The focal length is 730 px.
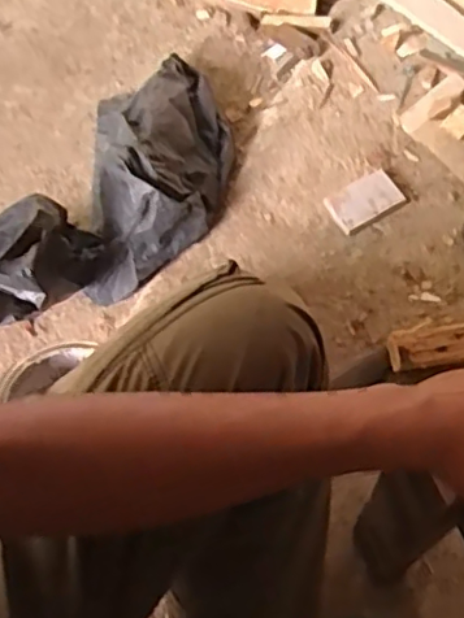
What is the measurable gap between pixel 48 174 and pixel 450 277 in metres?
0.572

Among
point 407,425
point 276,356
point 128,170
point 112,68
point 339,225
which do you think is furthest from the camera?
point 112,68

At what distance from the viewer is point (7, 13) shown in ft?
3.987

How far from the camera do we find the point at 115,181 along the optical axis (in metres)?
0.916

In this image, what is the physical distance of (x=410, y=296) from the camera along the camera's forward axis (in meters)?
0.949

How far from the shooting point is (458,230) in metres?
0.990

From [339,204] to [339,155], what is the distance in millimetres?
89

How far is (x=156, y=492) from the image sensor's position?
1.303 ft

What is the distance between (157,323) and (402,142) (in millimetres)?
706

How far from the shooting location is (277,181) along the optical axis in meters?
1.038

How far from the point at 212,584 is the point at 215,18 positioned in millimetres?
956

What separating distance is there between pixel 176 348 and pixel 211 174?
58.8 centimetres

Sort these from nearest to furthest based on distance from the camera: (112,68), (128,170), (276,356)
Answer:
(276,356) < (128,170) < (112,68)

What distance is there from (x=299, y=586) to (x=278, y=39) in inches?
34.42

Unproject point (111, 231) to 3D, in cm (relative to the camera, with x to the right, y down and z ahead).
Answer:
(-14.9, -9.5, 95.2)

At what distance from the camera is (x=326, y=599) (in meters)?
0.751

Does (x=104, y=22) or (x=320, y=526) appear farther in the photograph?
(x=104, y=22)

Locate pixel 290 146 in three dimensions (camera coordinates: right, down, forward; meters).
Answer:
(0.086, -0.229, 1.056)

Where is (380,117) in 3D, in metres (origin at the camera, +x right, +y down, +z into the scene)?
(0.219, -0.278, 1.077)

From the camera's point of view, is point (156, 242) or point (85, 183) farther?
point (85, 183)

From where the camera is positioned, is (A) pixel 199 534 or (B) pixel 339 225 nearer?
(A) pixel 199 534

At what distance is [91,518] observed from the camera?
39.8 cm

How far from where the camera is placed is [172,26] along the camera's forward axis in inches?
47.35
